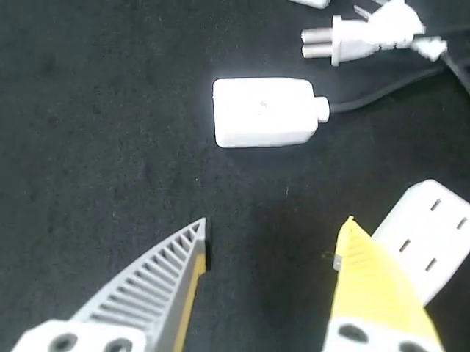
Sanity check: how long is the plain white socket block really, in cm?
5.7 centimeters
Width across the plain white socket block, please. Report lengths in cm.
3.4 centimeters
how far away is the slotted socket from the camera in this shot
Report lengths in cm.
13.7 centimeters
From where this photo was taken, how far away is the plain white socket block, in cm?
15.7 centimeters
